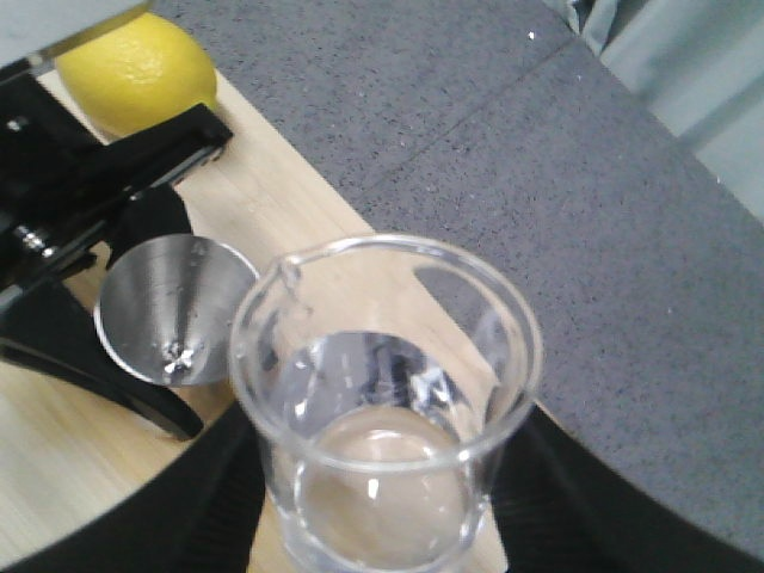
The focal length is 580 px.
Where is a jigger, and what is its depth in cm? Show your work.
Position in the image: (171, 295)
Endpoints: (148, 381), (192, 236)
Apparent span = √((192 − 148)² + (381 − 236)²) = 152 px
True span ≈ 4.3 cm
Distance = focal length × true span ÷ apparent span = 580 × 4.3 ÷ 152 = 16.4 cm
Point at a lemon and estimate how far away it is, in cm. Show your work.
Position in the image: (141, 72)
Endpoints: (82, 108), (202, 49)
Apparent span = √((202 − 82)² + (108 − 49)²) = 134 px
True span ≈ 6.5 cm
Distance = focal length × true span ÷ apparent span = 580 × 6.5 ÷ 134 = 28.1 cm
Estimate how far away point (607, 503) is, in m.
0.08
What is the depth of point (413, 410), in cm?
13.2
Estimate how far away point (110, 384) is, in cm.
18.2
